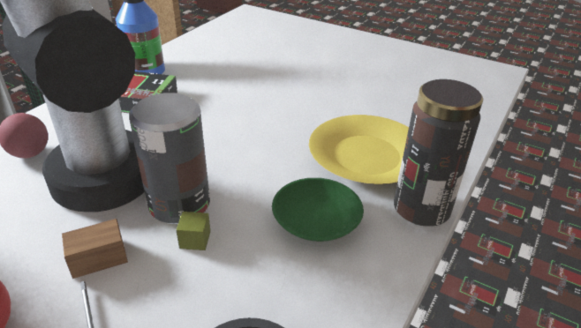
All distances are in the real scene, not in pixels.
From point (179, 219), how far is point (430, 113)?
263mm

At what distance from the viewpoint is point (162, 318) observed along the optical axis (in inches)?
15.91

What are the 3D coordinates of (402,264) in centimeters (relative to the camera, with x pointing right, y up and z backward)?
(10.6, -9.6, -45.8)

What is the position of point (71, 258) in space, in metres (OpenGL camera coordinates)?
(-0.194, -0.084, -0.420)

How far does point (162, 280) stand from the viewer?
436 mm

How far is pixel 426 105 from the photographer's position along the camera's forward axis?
1.391ft

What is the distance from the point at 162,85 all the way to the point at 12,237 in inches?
11.33

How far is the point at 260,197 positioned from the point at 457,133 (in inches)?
8.58

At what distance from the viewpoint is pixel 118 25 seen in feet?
2.302

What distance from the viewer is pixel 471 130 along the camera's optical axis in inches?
16.78

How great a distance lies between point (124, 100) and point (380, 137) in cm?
34.7

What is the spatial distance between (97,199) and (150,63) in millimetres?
310

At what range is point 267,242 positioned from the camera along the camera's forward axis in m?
0.477

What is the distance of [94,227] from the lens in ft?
1.458

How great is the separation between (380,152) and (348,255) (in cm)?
17.3

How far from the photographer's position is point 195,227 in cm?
45.4

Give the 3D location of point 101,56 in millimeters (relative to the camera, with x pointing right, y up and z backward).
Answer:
(-170, 96, -425)

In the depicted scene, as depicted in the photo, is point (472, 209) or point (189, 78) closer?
point (189, 78)

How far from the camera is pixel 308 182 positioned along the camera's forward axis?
52.5 centimetres
